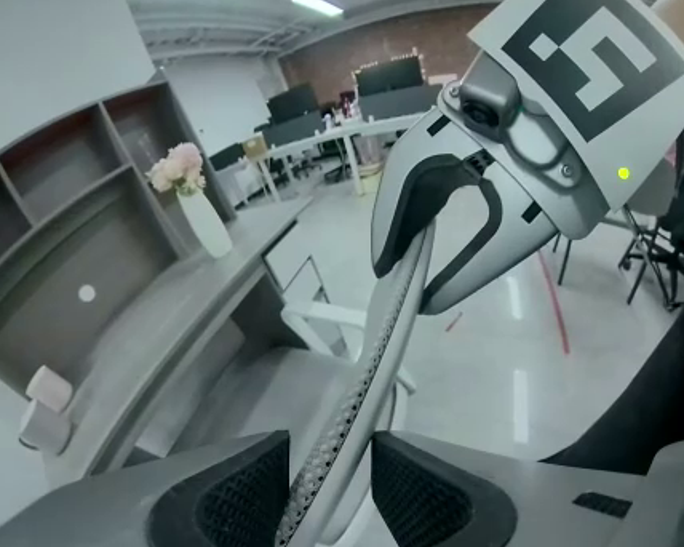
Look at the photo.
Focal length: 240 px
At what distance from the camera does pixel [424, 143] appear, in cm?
13.7 centimetres
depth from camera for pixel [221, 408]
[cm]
69.0 centimetres
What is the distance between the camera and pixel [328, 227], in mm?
2320 millimetres
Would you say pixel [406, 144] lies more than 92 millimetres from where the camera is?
yes
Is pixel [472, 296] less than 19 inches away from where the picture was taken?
no
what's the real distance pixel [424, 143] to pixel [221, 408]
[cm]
90.3 centimetres
